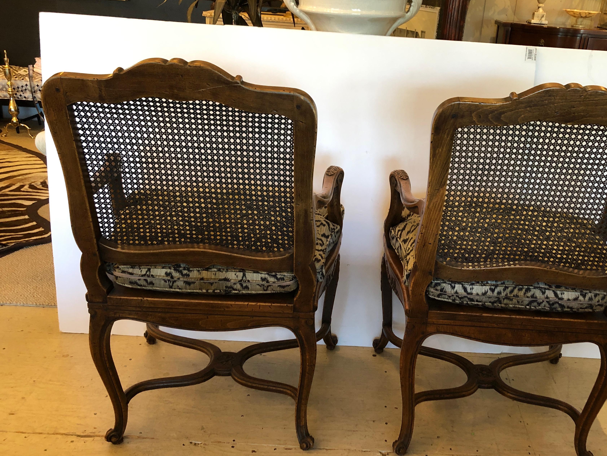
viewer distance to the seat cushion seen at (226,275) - 1.99 m
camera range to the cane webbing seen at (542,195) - 1.85 m
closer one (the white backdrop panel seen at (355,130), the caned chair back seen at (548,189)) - The caned chair back
